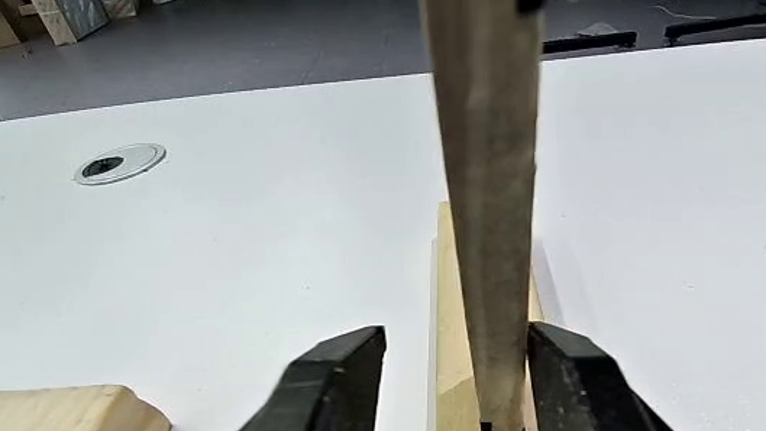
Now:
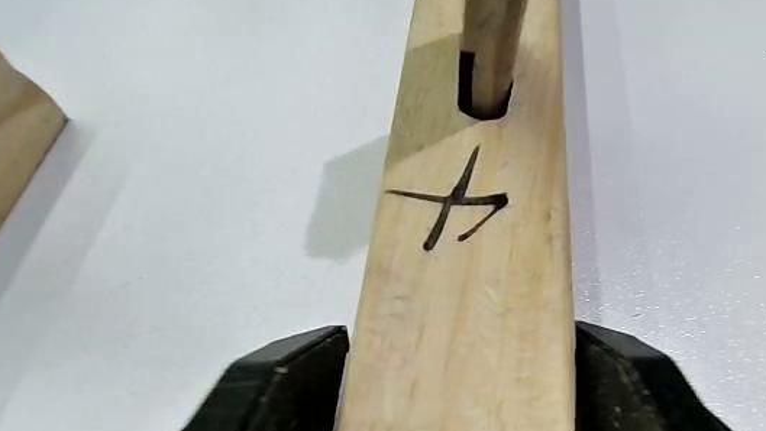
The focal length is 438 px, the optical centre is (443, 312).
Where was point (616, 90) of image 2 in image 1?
hidden
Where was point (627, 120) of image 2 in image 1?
hidden
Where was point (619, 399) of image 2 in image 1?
on the gripper
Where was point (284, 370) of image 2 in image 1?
on the gripper
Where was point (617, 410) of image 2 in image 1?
on the gripper
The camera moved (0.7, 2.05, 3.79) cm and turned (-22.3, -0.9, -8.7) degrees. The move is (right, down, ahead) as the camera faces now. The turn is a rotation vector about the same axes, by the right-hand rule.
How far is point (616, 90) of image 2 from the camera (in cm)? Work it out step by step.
Same point in image 1: hidden, so can't triangulate
Estimated depth ≈ 13.0 cm
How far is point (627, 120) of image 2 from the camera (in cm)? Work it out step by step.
Same point in image 1: hidden, so can't triangulate
Estimated depth ≈ 12.5 cm
